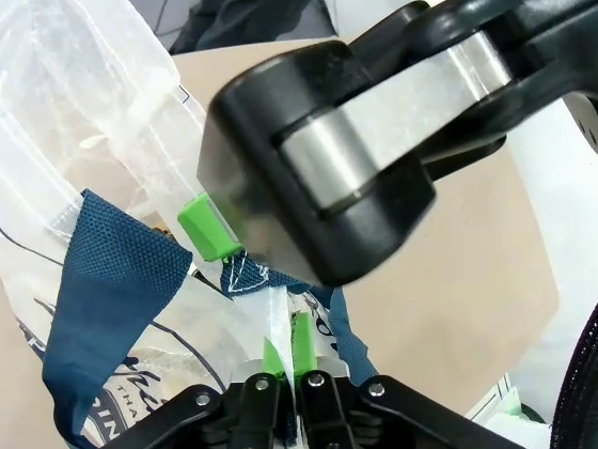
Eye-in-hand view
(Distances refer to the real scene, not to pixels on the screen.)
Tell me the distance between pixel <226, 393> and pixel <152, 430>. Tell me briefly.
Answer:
As the crow flies, pixel <226, 393> to pixel <152, 430> is 25 mm.
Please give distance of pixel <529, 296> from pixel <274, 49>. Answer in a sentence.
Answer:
A straight line from pixel <529, 296> to pixel <274, 49> would be 588 mm long.
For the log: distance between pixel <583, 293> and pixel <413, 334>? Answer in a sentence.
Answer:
A straight line from pixel <583, 293> to pixel <413, 334> would be 697 mm long.
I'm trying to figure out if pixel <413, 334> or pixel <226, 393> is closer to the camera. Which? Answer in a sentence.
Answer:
Weighing pixel <413, 334> against pixel <226, 393> for camera distance, the nearer is pixel <226, 393>.
